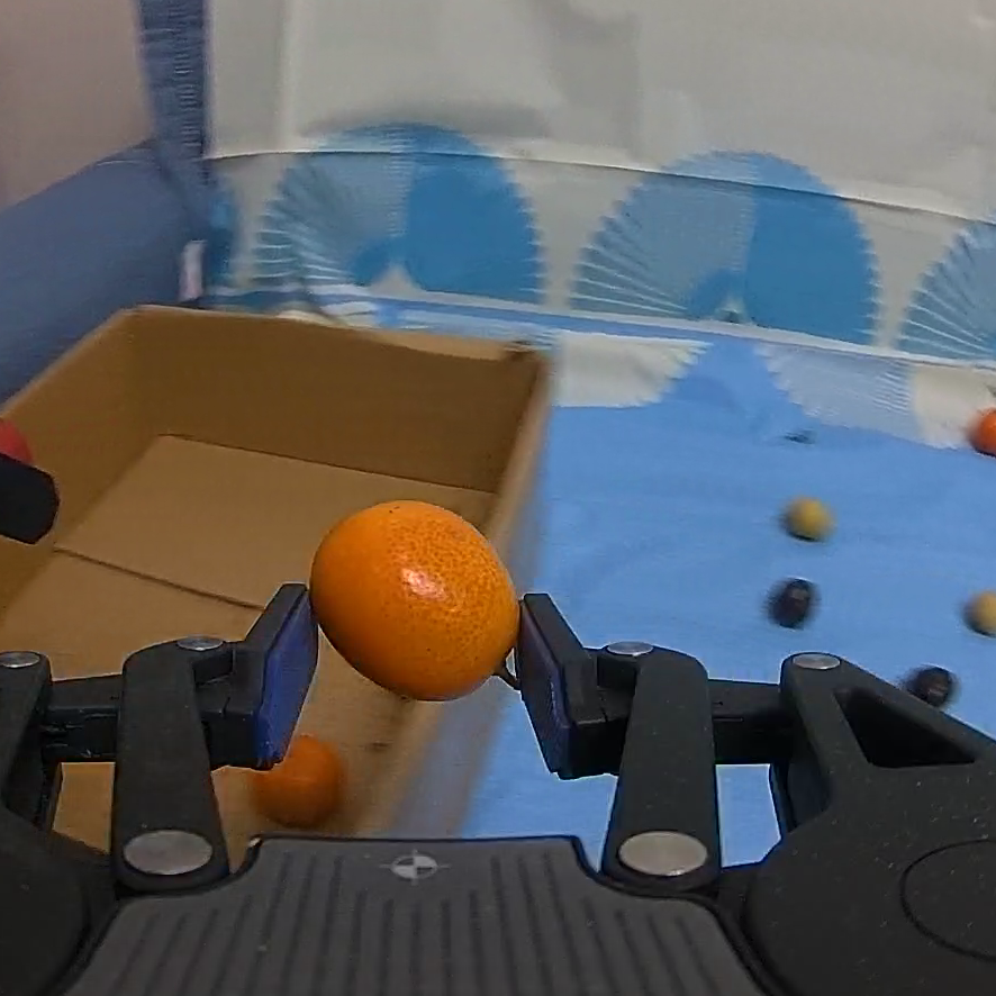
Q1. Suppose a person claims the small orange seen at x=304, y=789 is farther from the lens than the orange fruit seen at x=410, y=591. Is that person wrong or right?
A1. right

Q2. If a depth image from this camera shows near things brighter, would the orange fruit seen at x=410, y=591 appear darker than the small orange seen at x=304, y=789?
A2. no

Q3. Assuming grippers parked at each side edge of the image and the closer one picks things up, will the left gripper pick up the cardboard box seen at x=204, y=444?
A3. yes

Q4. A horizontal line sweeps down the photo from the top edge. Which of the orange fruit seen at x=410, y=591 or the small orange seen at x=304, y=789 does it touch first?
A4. the orange fruit

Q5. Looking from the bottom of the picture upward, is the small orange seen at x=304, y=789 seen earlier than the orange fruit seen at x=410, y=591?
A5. yes

